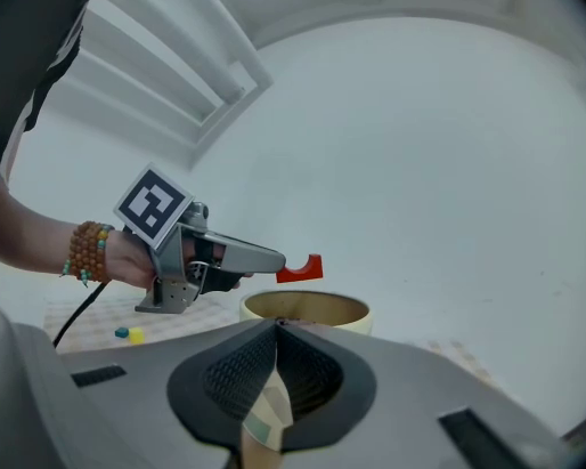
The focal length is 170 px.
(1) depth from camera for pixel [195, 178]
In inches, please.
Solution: approximately 32.7 inches
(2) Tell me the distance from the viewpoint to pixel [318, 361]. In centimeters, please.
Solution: approximately 6.5 centimeters
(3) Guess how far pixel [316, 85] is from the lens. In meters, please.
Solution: approximately 0.633 meters
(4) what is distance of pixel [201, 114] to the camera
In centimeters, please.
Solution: approximately 89.5 centimeters
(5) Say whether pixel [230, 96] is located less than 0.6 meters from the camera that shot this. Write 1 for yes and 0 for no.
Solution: 0
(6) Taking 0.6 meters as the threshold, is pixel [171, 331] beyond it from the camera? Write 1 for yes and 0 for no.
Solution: 0
